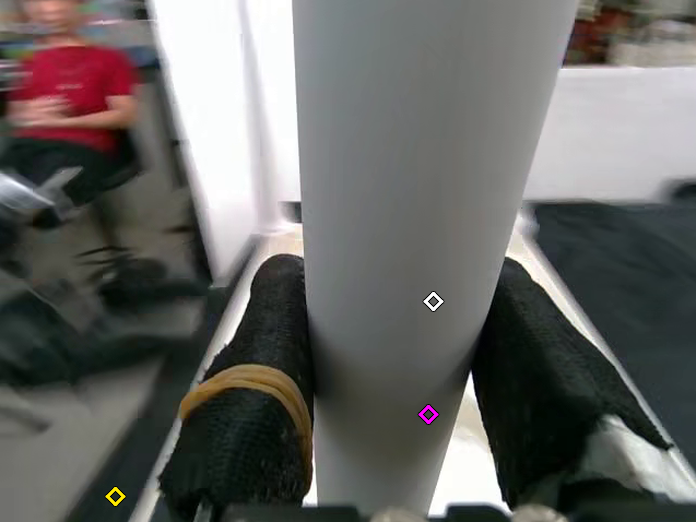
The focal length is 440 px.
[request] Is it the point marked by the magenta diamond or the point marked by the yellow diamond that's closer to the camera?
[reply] The point marked by the magenta diamond.
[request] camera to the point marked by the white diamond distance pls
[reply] 2.5 inches.
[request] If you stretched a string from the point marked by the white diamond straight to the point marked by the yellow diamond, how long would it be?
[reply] 14.5 inches.
